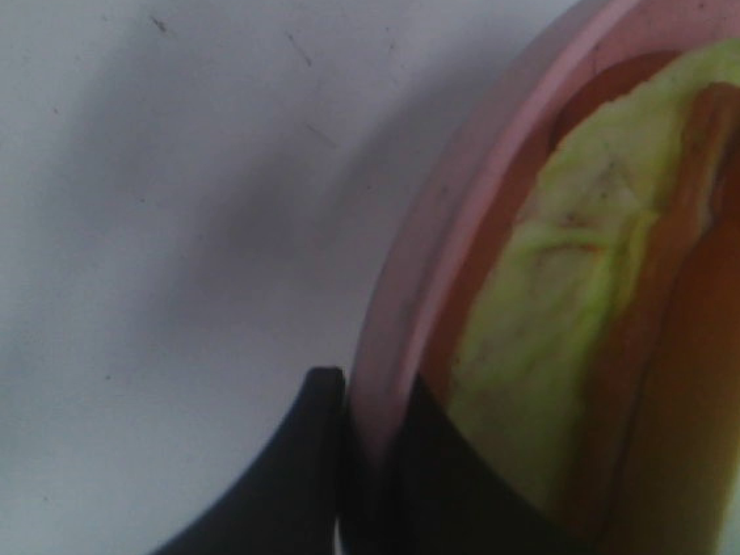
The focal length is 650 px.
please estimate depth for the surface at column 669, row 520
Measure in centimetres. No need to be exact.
11 centimeters
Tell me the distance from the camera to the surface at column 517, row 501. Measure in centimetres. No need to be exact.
8 centimeters
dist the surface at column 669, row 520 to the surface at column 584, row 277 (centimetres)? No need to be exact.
4 centimeters
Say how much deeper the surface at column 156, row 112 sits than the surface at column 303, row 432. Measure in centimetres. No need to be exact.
9 centimeters
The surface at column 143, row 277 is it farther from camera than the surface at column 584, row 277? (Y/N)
Y
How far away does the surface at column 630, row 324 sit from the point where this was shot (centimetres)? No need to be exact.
11 centimeters
